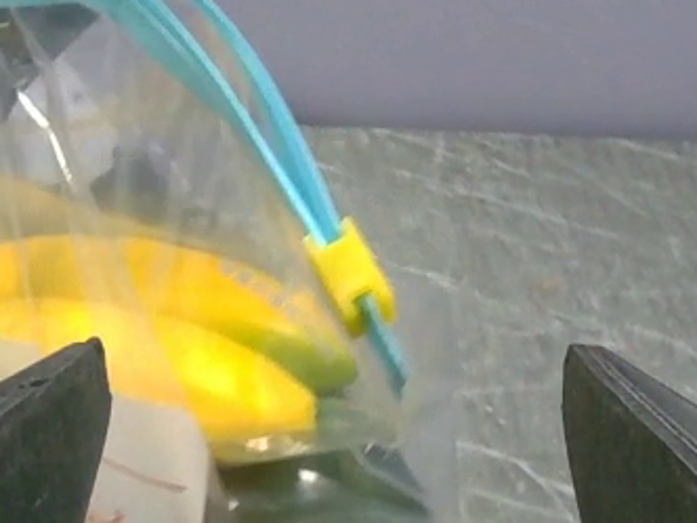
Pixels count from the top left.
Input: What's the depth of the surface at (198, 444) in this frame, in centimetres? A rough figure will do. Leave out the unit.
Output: 18
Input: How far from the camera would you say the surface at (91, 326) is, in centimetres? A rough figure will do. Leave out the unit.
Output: 19
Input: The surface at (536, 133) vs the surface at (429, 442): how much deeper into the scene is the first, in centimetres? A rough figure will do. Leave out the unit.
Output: 24
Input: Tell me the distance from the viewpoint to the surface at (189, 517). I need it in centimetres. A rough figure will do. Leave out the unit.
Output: 18
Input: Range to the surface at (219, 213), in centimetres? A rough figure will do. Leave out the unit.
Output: 18
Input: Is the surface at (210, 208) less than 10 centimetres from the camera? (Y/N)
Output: N
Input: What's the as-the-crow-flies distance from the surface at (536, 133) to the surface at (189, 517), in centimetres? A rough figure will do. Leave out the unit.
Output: 67
